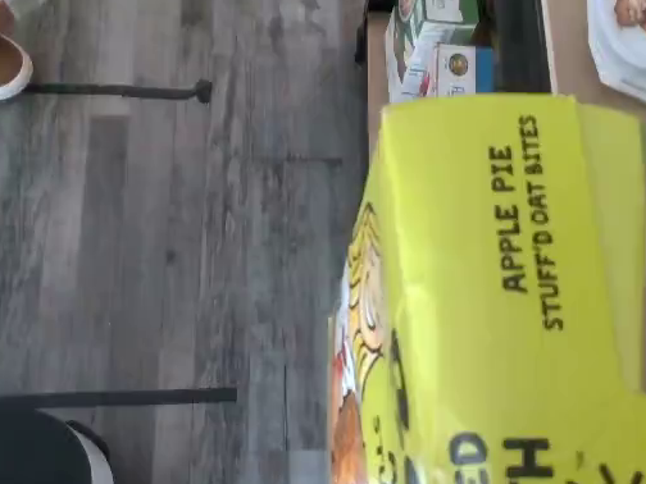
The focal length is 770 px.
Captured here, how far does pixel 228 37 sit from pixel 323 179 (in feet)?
0.935

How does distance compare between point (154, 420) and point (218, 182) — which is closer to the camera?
point (154, 420)

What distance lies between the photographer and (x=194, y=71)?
119.2cm

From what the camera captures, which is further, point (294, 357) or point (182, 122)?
point (182, 122)

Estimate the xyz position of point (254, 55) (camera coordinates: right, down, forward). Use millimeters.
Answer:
(-106, -287, 1210)

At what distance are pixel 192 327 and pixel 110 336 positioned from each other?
0.108 meters

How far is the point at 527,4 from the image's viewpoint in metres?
0.383

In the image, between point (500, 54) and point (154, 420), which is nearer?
point (500, 54)

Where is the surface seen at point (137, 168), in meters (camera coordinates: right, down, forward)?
(-0.268, -0.106, 1.120)

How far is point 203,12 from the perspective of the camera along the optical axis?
4.059ft

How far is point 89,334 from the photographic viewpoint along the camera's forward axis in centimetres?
101.7

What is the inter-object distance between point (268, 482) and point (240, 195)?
403 mm

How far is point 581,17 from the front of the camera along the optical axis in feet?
1.160

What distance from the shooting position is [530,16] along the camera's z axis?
0.378 meters

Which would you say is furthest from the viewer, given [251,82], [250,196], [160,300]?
[251,82]

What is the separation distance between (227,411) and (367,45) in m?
0.563

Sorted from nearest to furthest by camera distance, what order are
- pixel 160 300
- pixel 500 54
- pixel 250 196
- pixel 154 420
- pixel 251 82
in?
pixel 500 54
pixel 154 420
pixel 160 300
pixel 250 196
pixel 251 82

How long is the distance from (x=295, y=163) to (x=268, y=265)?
166mm

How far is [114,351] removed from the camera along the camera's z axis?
1.010m

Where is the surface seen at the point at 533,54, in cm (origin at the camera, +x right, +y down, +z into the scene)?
(9.9, -8.7, 37.0)

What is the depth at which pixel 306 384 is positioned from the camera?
1.006 meters

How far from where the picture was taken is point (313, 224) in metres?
1.100

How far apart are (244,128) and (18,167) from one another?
32.7 cm
